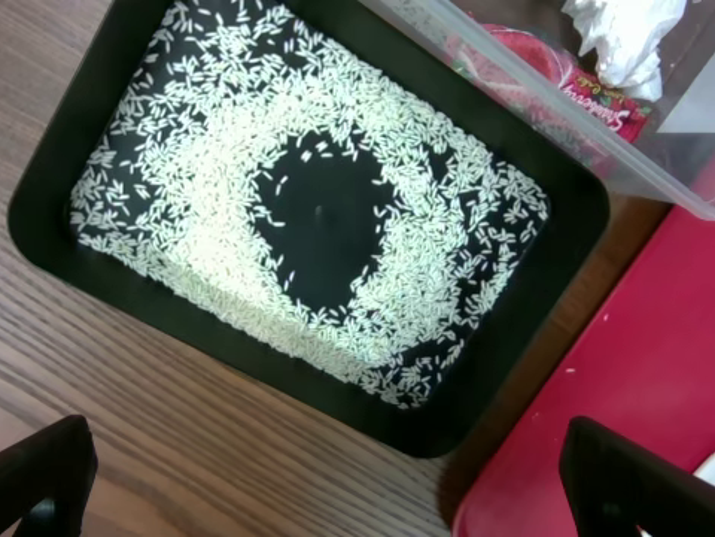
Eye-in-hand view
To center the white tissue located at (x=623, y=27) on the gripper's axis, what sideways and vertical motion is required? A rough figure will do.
Shift it 6 inches right and 3 inches up.
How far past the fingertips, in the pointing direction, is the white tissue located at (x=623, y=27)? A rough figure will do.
8 inches more.
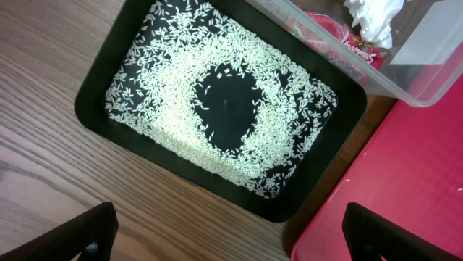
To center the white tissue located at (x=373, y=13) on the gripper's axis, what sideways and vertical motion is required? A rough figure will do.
Shift it 6 inches right and 3 inches up.
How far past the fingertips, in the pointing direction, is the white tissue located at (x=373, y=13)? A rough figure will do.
8 inches more.
